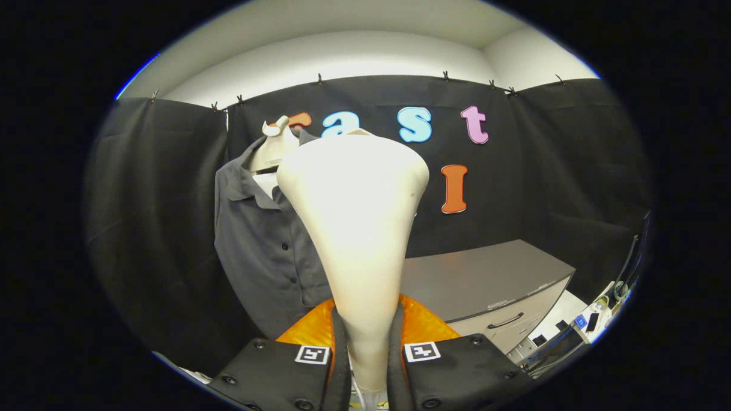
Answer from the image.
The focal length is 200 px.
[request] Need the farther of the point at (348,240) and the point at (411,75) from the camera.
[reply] The point at (411,75).
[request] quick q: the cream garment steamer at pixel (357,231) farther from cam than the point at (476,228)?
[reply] No.
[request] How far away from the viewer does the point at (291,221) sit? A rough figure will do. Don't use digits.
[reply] Four hundred thirty-eight millimetres.
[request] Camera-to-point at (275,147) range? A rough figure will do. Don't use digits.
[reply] Four hundred thirty-four millimetres.
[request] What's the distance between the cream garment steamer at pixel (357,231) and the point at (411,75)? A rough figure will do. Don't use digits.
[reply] One thousand three hundred forty-two millimetres.
